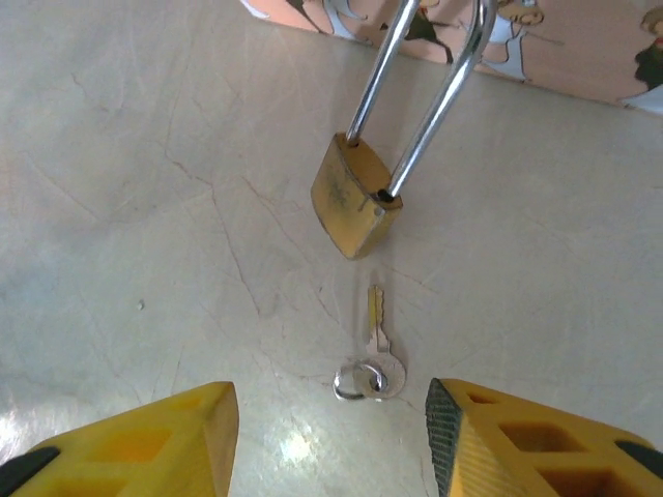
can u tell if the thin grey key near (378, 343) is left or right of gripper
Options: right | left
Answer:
right
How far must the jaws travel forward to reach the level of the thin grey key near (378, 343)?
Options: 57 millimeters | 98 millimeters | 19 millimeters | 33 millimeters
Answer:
33 millimeters
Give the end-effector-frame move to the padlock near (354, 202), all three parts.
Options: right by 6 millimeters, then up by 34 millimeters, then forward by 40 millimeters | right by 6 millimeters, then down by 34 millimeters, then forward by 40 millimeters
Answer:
right by 6 millimeters, then up by 34 millimeters, then forward by 40 millimeters
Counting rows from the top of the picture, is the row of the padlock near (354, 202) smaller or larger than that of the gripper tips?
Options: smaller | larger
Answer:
smaller
